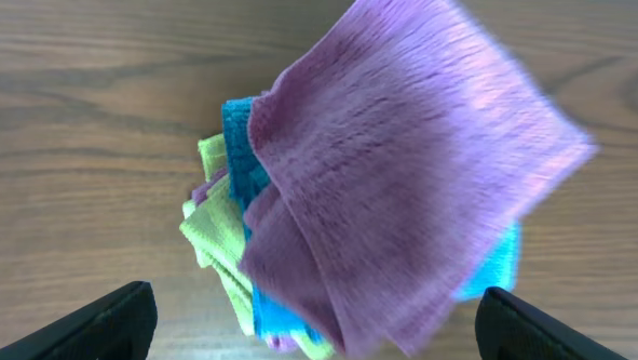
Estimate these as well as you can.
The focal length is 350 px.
Prompt: Depth reading at point (x=49, y=283) in millimetres?
Response: 236 mm.

Prompt: Depth reading at point (x=177, y=351) in millimetres?
Response: 241 mm.

Prompt: Depth reading at point (x=508, y=118) in millimetres?
Response: 148 mm.

Prompt: Depth reading at point (x=259, y=186) in millimetres?
Response: 169 mm.

